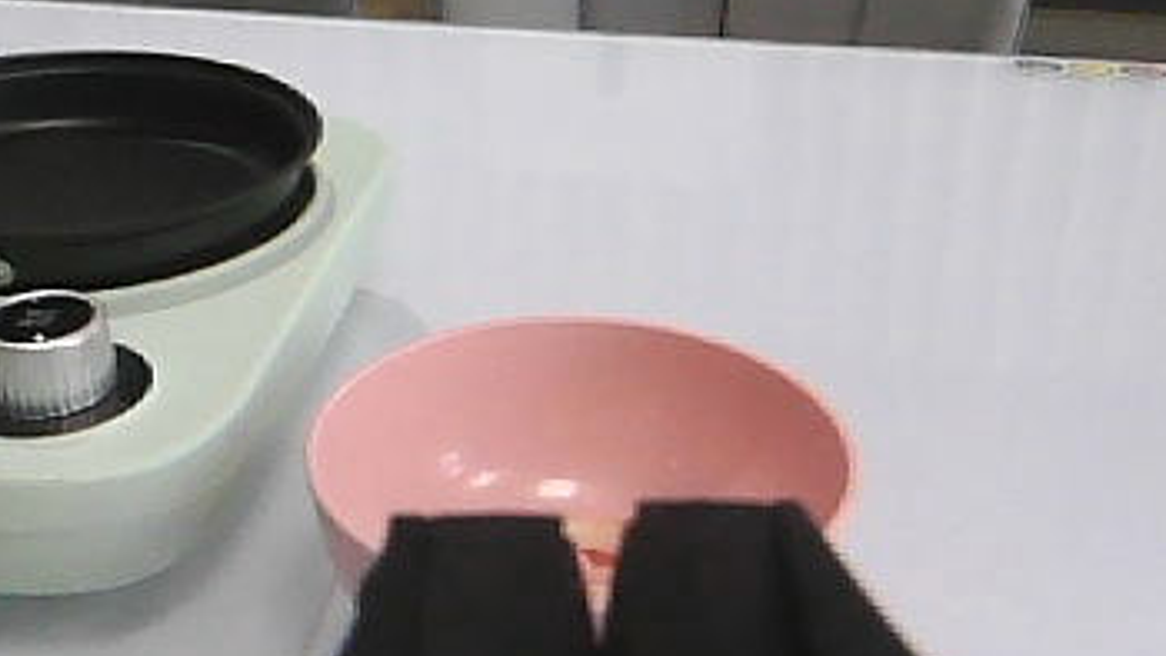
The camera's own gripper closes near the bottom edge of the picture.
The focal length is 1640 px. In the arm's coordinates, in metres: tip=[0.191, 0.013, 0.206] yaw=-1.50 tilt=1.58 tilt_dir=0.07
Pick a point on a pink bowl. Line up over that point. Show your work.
Pink bowl: pixel (574, 421)
Going straight down, the gripper lands at: (603, 634)
Offset right in the image ≈ -0.003 m
Offset up in the image ≈ 0.294 m
Image right, in the arm's axes = (cos(yaw), sin(yaw)) = (cos(-1.50), sin(-1.50)) = (0.071, -0.997)
Image up, in the arm's axes = (-sin(yaw), cos(yaw)) = (0.997, 0.071)
Move = offset right × image right + offset up × image up = -0.003 × (0.071, -0.997) + 0.294 × (0.997, 0.071) = (0.293, 0.024) m
Target = tip + move = (0.191, 0.013) + (0.293, 0.024) = (0.484, 0.037) m
Length of the move = √(0.293² + 0.024²) = 0.294 m
Lined up to begin with (within 0.02 m)? 0.294 ≥ 0.02, so no
